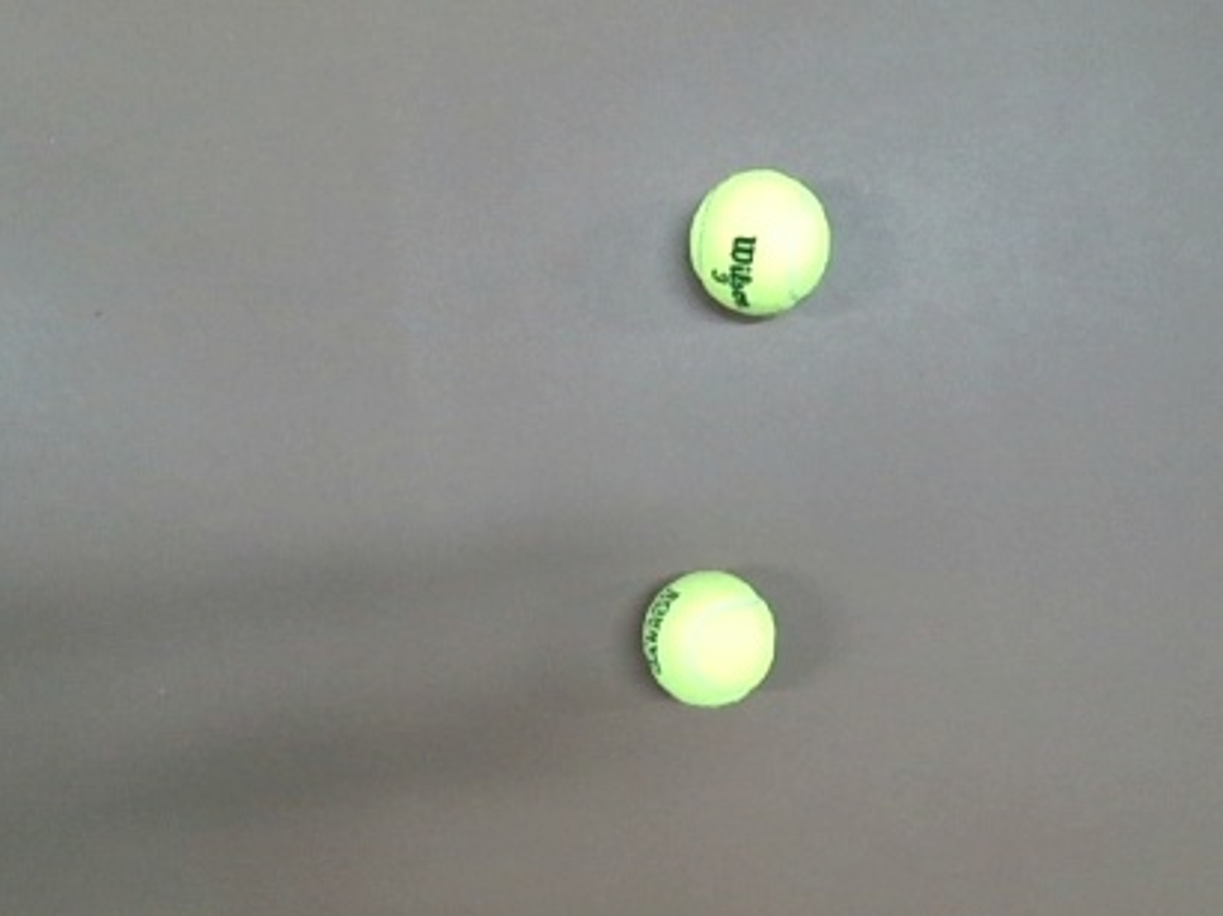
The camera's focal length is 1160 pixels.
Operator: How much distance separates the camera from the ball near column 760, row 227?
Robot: Around 20.9 inches.
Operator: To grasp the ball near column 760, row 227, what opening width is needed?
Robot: I'd estimate 2.5 inches.
